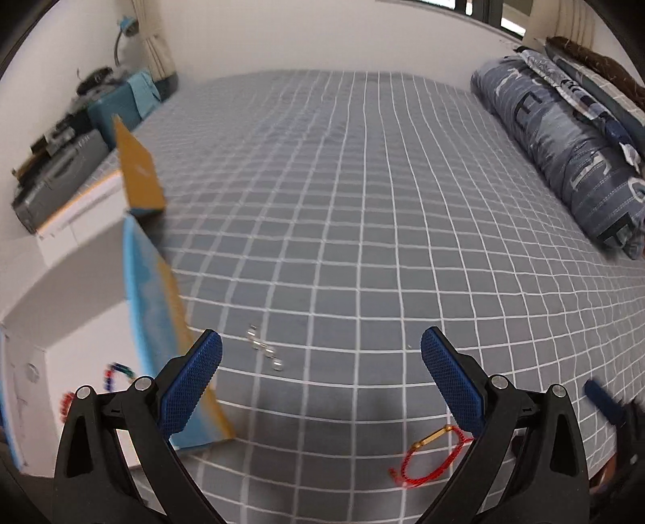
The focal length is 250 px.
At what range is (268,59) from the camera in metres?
0.801

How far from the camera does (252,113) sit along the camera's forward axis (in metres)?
0.669

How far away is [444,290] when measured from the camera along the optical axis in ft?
0.932

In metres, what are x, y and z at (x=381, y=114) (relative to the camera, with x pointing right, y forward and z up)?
(0.186, 0.645, 0.464)

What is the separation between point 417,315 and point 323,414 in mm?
149

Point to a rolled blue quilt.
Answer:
(564, 145)

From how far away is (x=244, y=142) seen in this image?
0.549 m

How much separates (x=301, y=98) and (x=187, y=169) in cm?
48.8

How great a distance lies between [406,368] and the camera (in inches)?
9.09

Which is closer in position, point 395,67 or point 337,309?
point 337,309

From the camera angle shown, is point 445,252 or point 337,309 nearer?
point 337,309

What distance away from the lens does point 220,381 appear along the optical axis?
0.744 feet

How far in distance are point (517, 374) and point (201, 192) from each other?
581 mm

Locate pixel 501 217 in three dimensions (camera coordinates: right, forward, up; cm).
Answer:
(34.5, 37.6, 9.2)

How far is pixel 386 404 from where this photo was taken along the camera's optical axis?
0.211m

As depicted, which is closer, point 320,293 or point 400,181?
point 320,293

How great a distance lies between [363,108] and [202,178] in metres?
0.541

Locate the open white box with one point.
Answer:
(81,290)

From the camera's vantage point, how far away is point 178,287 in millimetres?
289
